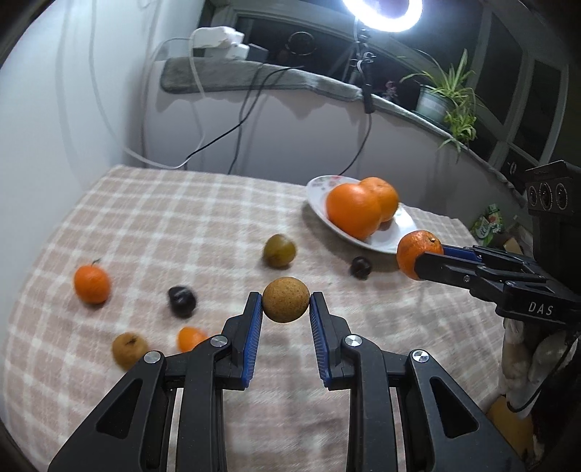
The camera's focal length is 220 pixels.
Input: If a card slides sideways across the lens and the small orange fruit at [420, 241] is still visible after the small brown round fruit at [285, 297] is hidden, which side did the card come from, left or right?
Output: left
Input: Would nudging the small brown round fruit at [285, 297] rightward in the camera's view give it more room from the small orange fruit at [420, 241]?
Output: no
